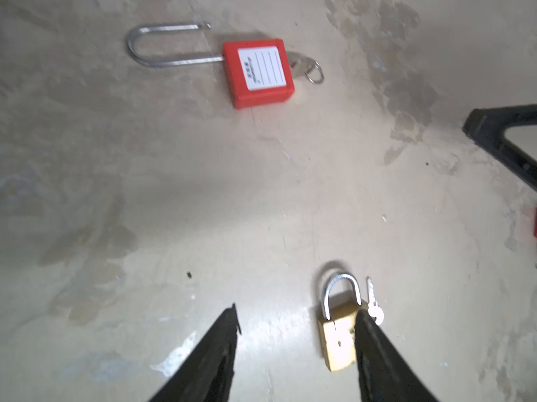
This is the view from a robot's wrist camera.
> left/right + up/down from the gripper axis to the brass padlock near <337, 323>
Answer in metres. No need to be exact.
right by 0.04, down by 0.09
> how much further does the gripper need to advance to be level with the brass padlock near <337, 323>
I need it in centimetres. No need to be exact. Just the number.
6
